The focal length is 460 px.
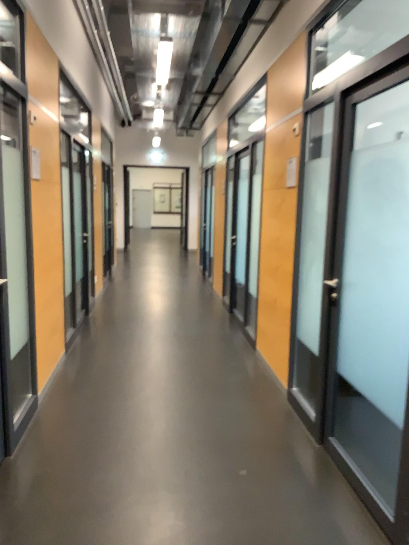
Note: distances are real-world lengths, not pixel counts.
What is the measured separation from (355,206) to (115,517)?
1935 millimetres

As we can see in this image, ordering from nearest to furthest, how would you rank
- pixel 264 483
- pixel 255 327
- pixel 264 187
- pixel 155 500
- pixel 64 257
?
pixel 155 500
pixel 264 483
pixel 264 187
pixel 64 257
pixel 255 327

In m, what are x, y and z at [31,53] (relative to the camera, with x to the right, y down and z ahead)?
(-1.13, -1.42, 3.01)

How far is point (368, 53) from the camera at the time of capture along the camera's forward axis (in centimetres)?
338

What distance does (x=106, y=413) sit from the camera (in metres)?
3.15

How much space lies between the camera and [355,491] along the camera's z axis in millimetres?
2348

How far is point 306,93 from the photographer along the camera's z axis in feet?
10.4

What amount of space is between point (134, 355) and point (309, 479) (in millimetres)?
2259

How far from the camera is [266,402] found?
3422 mm

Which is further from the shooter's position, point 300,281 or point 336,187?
point 300,281

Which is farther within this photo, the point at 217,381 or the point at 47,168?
the point at 217,381

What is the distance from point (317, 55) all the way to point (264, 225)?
4.48 ft

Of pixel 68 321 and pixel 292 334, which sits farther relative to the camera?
pixel 68 321

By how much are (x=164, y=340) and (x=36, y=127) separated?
244 centimetres

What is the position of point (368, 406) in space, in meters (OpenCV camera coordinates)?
(1.15, 0.95, 3.23)

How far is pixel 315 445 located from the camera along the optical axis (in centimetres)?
281

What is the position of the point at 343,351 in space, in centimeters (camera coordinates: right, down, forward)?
(77, 45, 256)

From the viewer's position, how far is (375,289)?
7.18ft

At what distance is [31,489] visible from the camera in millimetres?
2305

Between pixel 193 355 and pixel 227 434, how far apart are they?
4.97ft

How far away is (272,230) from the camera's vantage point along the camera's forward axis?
368 cm

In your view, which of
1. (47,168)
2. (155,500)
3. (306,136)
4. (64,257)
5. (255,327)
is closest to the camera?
(155,500)

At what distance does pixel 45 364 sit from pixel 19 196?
143 centimetres
